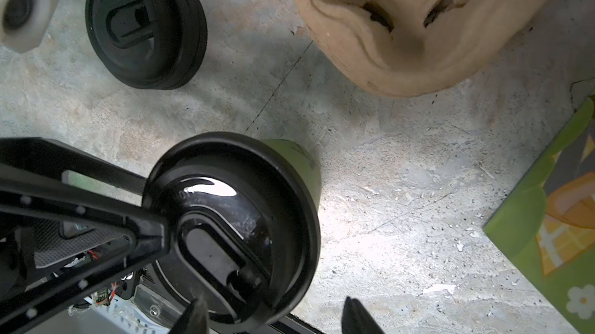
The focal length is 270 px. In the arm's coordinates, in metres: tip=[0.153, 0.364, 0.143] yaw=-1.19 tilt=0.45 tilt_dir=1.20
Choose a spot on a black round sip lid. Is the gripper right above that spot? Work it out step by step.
Black round sip lid: at (146, 20)
Spot straight below the gripper: (280, 293)
Offset right in the picture ≈ -0.128 m
Offset up in the picture ≈ 0.128 m
Picture right, in the arm's axes = (cos(yaw), sin(yaw)) = (cos(-1.19), sin(-1.19)) = (0.372, -0.928)
Picture up, in the arm's axes = (-sin(yaw), cos(yaw)) = (0.928, 0.372)
Move = offset right * picture right + offset up * picture up = -0.128 * (0.372, -0.928) + 0.128 * (0.928, 0.372) = (0.071, 0.166) m
New position = tip + move = (0.153, 0.364) + (0.071, 0.166) = (0.224, 0.530) m
Distance to move = sqrt(0.071^2 + 0.166^2) = 0.181 m
Lined up (within 0.02 m)? 0.181 >= 0.02, so no
